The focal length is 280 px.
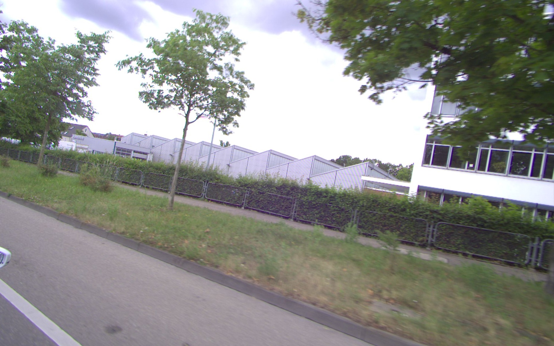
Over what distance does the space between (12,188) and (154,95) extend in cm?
538

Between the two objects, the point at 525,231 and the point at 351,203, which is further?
the point at 351,203

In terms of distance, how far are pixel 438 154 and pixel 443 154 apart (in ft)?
1.42

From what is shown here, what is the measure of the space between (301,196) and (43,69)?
456 inches

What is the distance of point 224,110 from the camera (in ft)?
23.5

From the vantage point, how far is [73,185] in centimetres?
995

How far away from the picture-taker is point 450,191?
65.9 feet

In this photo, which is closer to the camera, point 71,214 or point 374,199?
point 71,214

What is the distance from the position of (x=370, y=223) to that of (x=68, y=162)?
861 inches

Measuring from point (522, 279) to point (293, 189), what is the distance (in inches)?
297

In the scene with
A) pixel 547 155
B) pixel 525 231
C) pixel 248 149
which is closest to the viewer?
pixel 525 231

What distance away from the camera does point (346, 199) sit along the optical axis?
422 inches

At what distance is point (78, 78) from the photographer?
39.7ft

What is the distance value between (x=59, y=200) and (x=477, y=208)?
12297 millimetres

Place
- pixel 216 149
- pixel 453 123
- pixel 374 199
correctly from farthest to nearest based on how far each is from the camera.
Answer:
1. pixel 216 149
2. pixel 374 199
3. pixel 453 123

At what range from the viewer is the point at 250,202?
12.8 m

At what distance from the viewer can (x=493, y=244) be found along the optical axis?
8347 millimetres

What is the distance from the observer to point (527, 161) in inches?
885

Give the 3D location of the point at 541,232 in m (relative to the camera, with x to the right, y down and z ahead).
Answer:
(7.24, 1.37, 7.83)

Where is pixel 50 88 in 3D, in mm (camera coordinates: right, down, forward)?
(-9022, -3505, 11294)

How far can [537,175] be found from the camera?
22.2 meters

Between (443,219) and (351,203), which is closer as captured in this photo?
(443,219)

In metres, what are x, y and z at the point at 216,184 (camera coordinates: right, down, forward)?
(-3.01, 0.19, 13.97)
